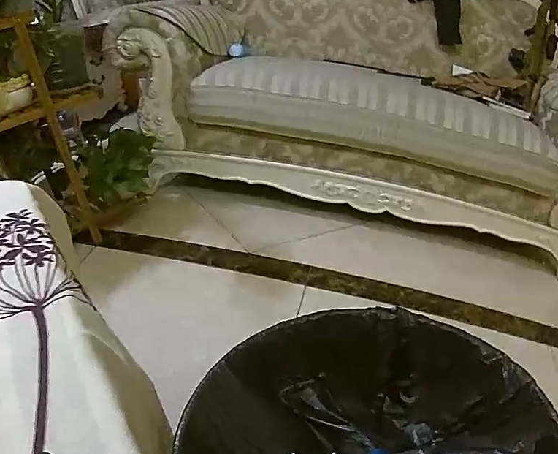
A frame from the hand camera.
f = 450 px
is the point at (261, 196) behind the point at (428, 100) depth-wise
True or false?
True
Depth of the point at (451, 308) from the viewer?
It's 125cm away.
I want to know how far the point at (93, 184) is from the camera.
It's 133cm away.
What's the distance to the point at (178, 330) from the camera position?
The point at (178, 330) sits about 107cm away.
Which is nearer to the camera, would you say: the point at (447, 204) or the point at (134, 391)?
The point at (134, 391) is closest.
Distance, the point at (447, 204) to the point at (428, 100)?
It comes to 35cm.
